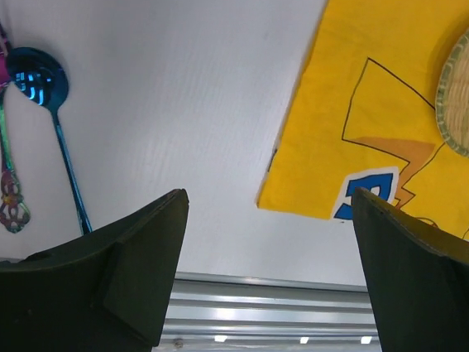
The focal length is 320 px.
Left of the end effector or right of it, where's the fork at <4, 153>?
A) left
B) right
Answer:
A
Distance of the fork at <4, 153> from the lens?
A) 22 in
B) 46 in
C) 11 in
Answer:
C
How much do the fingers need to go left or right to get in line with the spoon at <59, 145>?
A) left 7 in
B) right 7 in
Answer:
A
